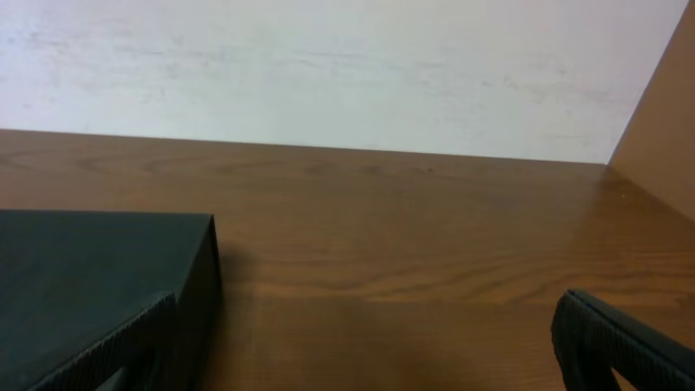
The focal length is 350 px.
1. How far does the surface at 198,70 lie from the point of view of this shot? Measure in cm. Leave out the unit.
53.7
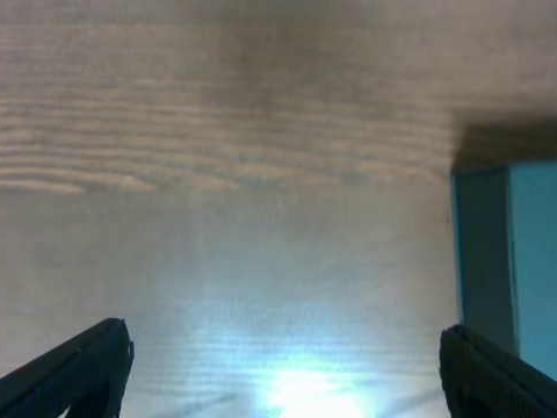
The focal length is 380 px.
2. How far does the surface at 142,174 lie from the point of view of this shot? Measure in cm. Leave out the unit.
32.3
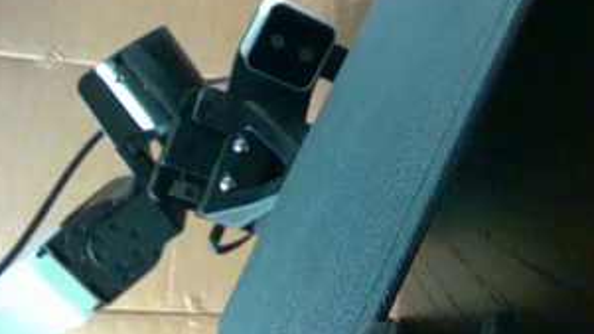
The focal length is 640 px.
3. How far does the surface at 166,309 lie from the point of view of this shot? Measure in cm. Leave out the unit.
108.5
